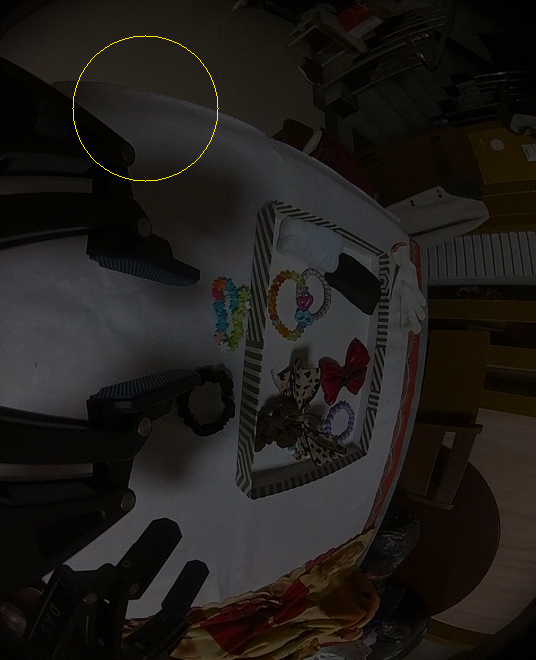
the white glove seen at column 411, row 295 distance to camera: 47.6 cm.
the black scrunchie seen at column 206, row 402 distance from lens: 25.1 cm.
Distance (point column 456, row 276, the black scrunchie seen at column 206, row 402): 109.9 cm.
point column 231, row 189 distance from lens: 25.2 cm.
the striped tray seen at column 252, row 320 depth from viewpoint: 25.9 cm.
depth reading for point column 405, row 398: 51.2 cm.
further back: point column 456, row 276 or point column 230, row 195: Point column 456, row 276.
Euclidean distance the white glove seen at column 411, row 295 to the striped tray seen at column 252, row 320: 38.9 cm.
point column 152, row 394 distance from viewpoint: 8.2 cm.
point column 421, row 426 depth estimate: 80.4 cm.
